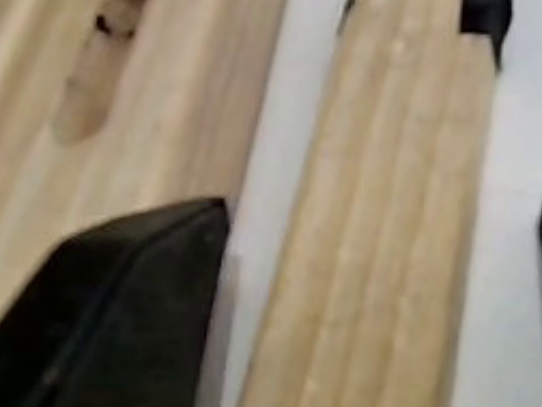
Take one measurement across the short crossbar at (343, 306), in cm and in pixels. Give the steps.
Physical size ≈ 2.7 cm
Edges: (270, 296), (459, 323)
Size in the image = √((459 - 270)² + (323 - 296)²) = 191 px
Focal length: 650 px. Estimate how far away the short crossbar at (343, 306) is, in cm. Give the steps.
Distance from the camera = focal length · physical size / size in the image = 650 · 2.7 / 191 = 9.2 cm
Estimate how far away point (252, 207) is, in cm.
11.8
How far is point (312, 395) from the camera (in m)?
0.08
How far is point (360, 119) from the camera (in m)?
0.10
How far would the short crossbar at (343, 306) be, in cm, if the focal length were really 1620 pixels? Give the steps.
Distance from the camera = focal length · physical size / size in the image = 1620 · 2.7 / 191 = 22.9 cm
